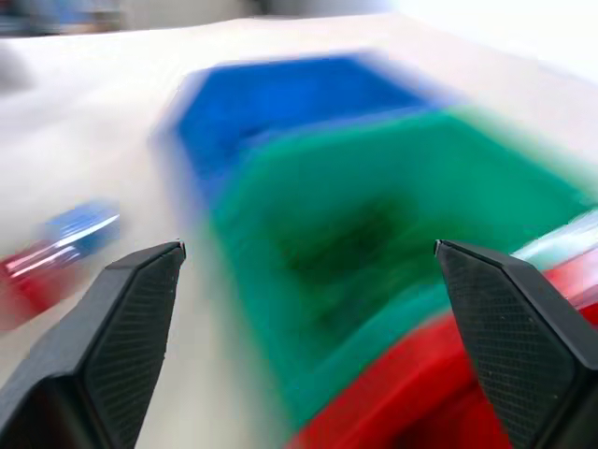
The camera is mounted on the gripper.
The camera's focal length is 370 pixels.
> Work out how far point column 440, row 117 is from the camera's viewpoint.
0.221 meters
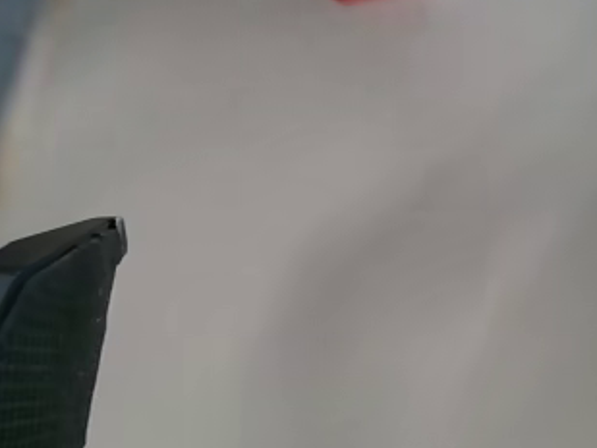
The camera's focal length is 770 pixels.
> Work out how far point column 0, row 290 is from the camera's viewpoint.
0.074 meters
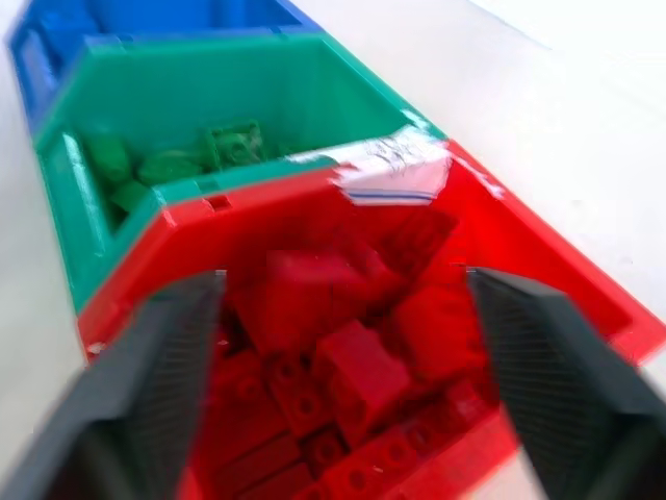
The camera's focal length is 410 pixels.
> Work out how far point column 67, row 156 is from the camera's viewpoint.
0.194 meters
